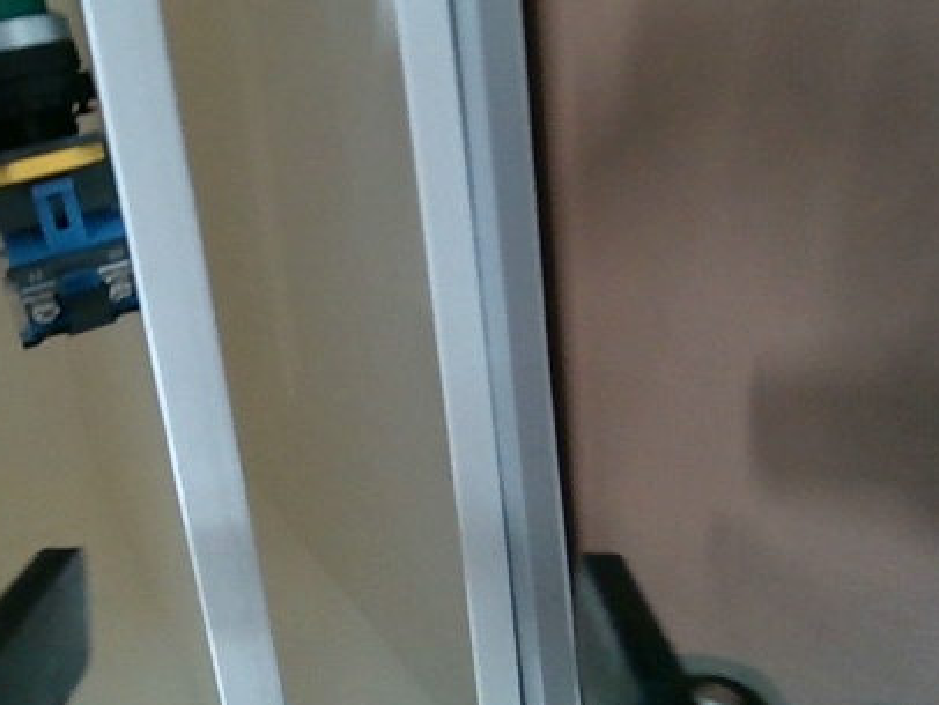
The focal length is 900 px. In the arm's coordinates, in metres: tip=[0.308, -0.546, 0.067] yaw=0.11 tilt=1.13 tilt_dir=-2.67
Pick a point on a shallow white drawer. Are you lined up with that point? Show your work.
Shallow white drawer: pixel (477, 283)
Spot straight below the gripper: (642, 487)
Offset right in the image ≈ -0.041 m
Offset up in the image ≈ 0.037 m
Image right, in the arm's axes = (cos(yaw), sin(yaw)) = (cos(0.11), sin(0.11)) = (0.994, 0.110)
Image up, in the arm's axes = (-sin(yaw), cos(yaw)) = (-0.110, 0.994)
Move = offset right × image right + offset up × image up = -0.041 × (0.994, 0.110) + 0.037 × (-0.110, 0.994) = (-0.045, 0.032) m
Goal = tip + move = (0.308, -0.546) + (-0.045, 0.032) = (0.263, -0.514) m
Length of the move = √((-0.045)² + 0.032²) = 0.055 m
Lined up (within 0.02 m)? 0.055 ≥ 0.02, so no
